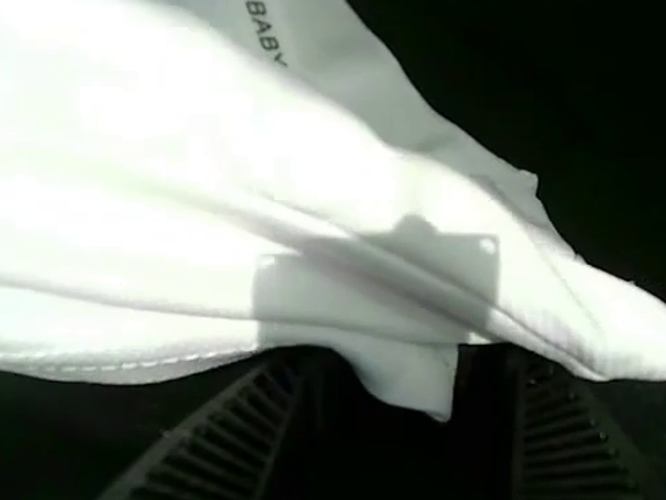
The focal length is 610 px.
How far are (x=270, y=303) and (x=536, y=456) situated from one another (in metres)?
0.060

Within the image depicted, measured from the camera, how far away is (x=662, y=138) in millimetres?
128

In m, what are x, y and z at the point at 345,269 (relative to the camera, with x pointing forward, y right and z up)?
(0.125, 0.002, -0.004)

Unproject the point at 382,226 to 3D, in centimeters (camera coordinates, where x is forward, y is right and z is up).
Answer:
(12.1, 1.0, 0.5)

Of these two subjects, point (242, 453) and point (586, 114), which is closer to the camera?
point (242, 453)

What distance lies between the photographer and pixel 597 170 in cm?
13.1

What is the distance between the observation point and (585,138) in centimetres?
12.9

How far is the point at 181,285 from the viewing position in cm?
12.9

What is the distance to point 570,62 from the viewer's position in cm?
12.5

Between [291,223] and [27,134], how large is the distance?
5.6cm

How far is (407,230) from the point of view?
0.120 meters

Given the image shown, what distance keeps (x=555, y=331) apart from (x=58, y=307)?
0.104 m

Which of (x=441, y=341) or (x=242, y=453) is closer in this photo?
(x=242, y=453)

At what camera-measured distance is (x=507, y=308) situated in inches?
4.72

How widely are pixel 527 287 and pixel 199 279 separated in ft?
0.219

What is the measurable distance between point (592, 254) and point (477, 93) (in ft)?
0.146

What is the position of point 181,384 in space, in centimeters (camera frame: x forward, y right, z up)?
(14.3, -3.5, -3.1)

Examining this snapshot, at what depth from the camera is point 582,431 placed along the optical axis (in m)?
0.096

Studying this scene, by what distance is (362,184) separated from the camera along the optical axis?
12.2 cm

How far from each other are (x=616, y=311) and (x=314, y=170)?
0.067 m

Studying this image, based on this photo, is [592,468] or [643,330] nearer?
[592,468]
